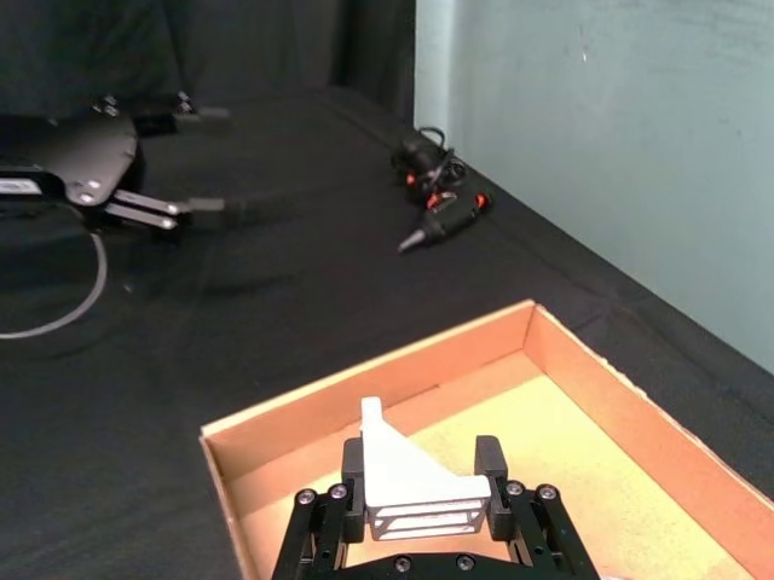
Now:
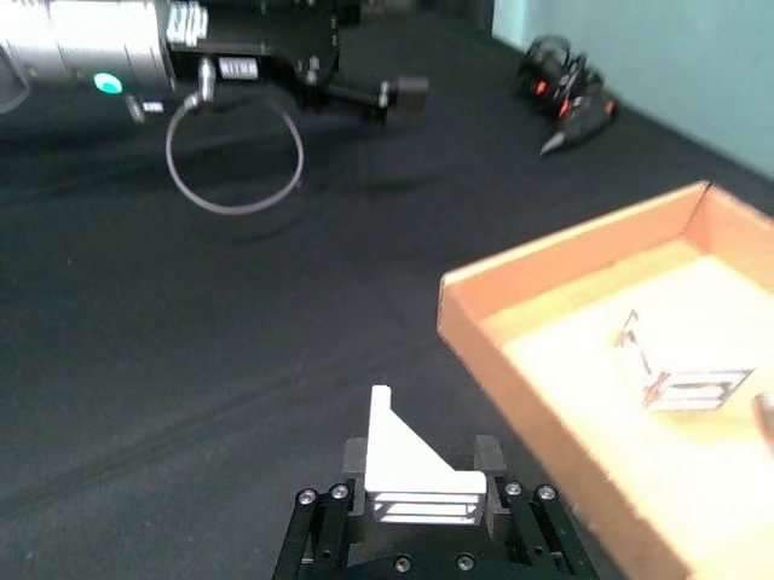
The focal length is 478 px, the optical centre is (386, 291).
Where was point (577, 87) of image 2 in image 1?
[444, 181]
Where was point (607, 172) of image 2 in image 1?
[466, 271]
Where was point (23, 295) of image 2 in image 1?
out of view
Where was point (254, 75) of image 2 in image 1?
[36, 191]
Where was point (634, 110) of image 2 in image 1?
[516, 197]
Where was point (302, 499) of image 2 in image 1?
on the gripper
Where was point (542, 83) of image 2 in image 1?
[410, 176]
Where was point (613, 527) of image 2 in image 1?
out of view
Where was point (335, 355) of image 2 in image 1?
[90, 512]
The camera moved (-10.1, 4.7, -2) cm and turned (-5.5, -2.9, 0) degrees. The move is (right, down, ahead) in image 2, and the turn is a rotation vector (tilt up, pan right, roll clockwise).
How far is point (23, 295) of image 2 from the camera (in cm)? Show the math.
Match in image 1: out of view, so can't triangulate
Estimated depth ≈ 28.9 cm
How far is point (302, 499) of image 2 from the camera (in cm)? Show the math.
Match in image 1: it moves with the camera, so can't triangulate
Estimated depth ≈ 13.6 cm
